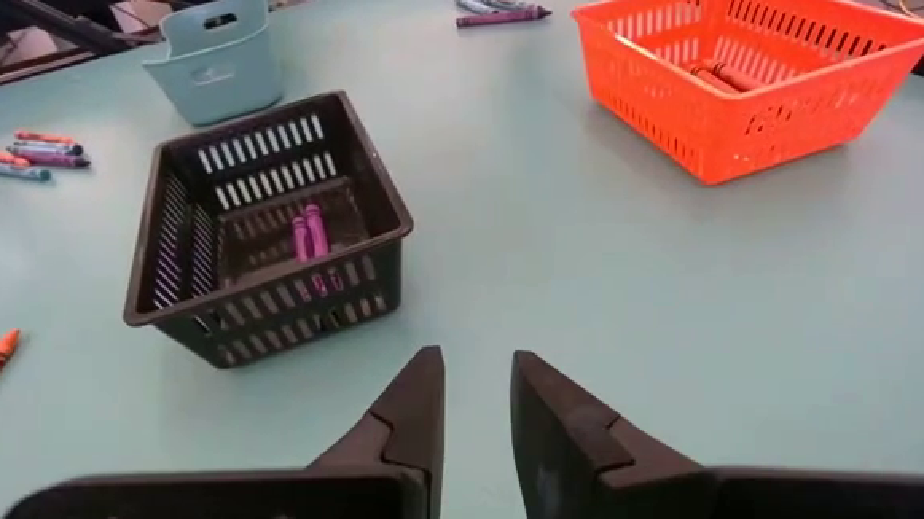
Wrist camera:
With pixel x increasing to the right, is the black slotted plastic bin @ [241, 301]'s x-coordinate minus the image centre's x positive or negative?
negative

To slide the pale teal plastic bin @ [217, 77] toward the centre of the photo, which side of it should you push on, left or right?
left

